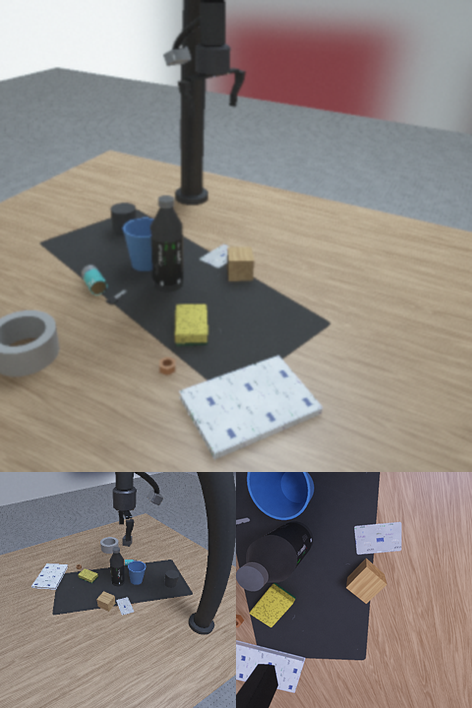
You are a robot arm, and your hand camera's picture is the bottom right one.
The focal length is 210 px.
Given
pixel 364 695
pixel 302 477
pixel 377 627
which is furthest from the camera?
pixel 364 695

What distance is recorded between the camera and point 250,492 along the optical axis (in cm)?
28.8

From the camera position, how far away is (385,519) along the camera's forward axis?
1.259 feet

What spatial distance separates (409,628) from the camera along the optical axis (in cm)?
49.1

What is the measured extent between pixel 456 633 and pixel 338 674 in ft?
1.039

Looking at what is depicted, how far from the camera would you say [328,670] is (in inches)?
22.03

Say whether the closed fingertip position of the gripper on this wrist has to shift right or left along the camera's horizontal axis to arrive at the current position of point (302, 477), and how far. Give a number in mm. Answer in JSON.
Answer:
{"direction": "left", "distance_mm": 97}

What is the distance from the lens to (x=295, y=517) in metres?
0.387

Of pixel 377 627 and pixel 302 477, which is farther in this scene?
pixel 377 627

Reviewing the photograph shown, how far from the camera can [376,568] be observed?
1.372ft

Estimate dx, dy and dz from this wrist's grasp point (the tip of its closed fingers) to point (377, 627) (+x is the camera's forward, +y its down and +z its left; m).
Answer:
(0.389, 0.043, -0.043)

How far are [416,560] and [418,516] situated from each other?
0.082 m

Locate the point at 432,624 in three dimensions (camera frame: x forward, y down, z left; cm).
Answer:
(48.4, 8.0, -18.0)

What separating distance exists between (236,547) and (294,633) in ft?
0.730

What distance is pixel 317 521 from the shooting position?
389 mm

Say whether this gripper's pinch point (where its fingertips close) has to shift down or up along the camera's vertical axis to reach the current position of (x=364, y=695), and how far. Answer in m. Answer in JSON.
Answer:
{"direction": "down", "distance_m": 0.255}

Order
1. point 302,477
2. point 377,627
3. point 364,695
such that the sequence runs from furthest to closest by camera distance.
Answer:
1. point 364,695
2. point 377,627
3. point 302,477

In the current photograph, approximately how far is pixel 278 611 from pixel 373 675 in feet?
0.980

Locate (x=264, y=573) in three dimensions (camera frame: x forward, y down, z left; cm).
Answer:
(23.8, -1.8, 9.9)

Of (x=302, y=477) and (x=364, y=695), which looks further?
(x=364, y=695)

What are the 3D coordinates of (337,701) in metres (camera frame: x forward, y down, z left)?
(0.614, 0.321, 0.047)

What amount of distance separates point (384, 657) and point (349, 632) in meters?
0.115

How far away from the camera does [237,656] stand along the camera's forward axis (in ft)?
1.729

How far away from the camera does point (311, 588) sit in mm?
451

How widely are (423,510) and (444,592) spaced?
17.7cm
